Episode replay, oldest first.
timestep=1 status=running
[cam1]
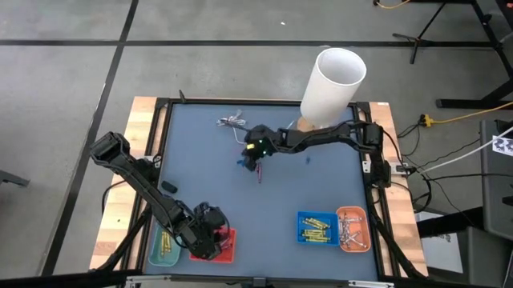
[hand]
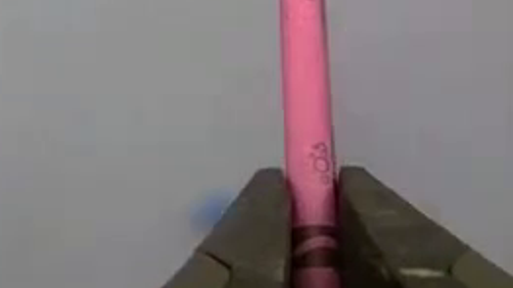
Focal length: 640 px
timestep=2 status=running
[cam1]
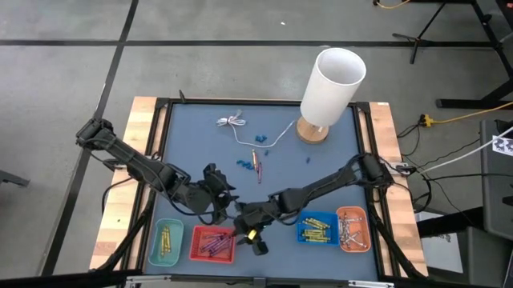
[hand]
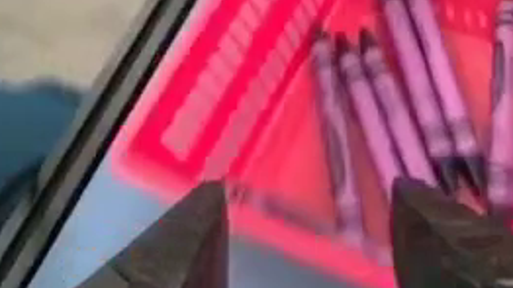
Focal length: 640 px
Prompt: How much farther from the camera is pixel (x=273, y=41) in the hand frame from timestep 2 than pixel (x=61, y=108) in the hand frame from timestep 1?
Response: 2.9 centimetres

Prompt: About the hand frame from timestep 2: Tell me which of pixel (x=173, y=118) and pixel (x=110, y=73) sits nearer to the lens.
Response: pixel (x=173, y=118)

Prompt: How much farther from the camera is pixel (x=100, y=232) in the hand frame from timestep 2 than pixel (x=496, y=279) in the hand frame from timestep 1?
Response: 16.4 centimetres

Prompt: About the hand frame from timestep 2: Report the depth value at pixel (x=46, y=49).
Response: 139.9 centimetres

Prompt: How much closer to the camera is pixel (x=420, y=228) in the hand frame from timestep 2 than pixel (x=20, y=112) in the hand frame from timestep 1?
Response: 10.4 centimetres

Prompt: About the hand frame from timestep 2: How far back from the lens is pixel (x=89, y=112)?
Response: 25.8 centimetres

